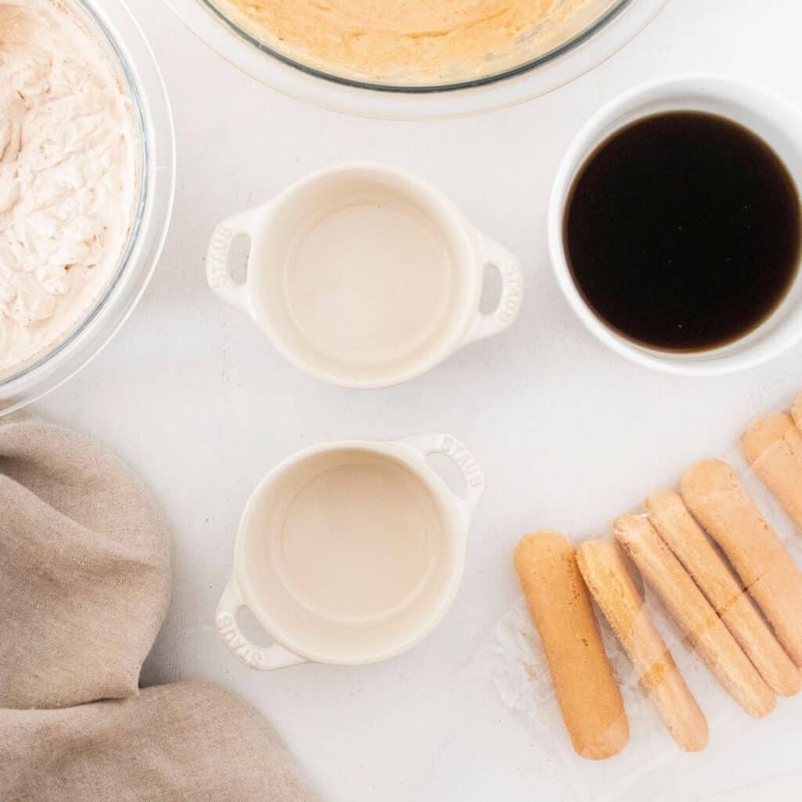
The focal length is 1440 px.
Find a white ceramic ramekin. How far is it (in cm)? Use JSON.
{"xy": [316, 205], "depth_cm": 64.5}
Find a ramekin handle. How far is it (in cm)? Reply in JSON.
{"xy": [507, 291], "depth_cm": 61.5}
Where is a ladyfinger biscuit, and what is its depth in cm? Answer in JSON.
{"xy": [572, 645], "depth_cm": 64.1}
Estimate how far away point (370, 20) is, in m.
0.621
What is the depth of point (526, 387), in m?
0.664
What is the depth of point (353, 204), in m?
0.650
